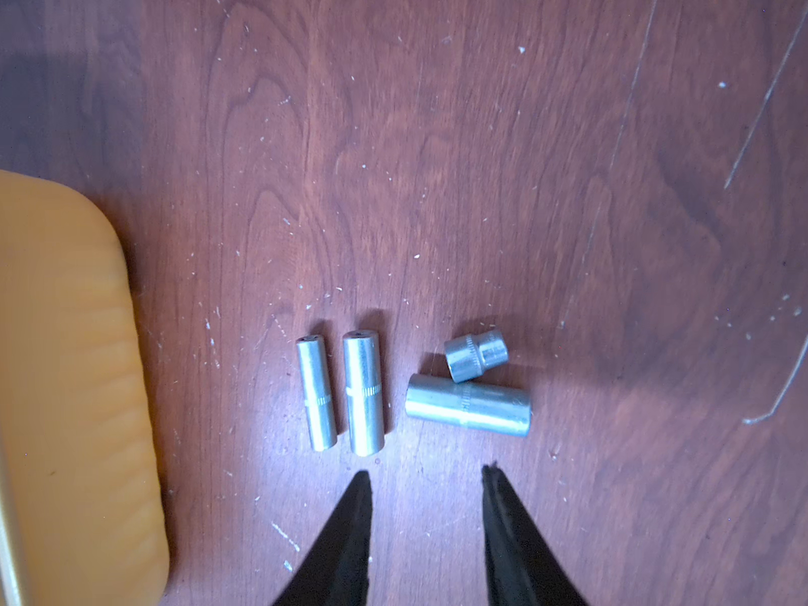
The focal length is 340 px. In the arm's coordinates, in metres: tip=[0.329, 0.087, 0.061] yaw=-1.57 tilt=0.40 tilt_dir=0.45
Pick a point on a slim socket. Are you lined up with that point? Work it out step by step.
Slim socket: at (318, 398)
Going straight down, the gripper lands at: (454, 430)
Error right in the picture ≈ -0.060 m
Error up in the picture ≈ 0.004 m
Picture right, in the arm's axes = (cos(yaw), sin(yaw)) = (cos(-1.57), sin(-1.57)) = (0.001, -1.000)
Picture up, in the arm's axes = (-sin(yaw), cos(yaw)) = (1.000, 0.001)
Move = error right × picture right + error up × picture up = -0.060 × (0.001, -1.000) + 0.004 × (1.000, 0.001) = (0.004, 0.060) m
New position = tip + move = (0.329, 0.087) + (0.004, 0.060) = (0.333, 0.147) m
Length of the move = √(0.004² + 0.060²) = 0.060 m
Lined up (within 0.02 m)? 0.060 ≥ 0.02, so no
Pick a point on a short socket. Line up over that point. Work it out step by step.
Short socket: at (472, 352)
Going straight down, the gripper lands at: (454, 430)
Error right in the picture ≈ 0.007 m
Error up in the picture ≈ 0.029 m
Picture right, in the arm's axes = (cos(yaw), sin(yaw)) = (cos(-1.57), sin(-1.57)) = (0.001, -1.000)
Picture up, in the arm's axes = (-sin(yaw), cos(yaw)) = (1.000, 0.001)
Move = error right × picture right + error up × picture up = 0.007 × (0.001, -1.000) + 0.029 × (1.000, 0.001) = (0.029, -0.007) m
New position = tip + move = (0.329, 0.087) + (0.029, -0.007) = (0.358, 0.080) m
Length of the move = √(0.029² + (-0.007)²) = 0.030 m
Already lined up (within 0.02 m)? 0.030 ≥ 0.02, so no
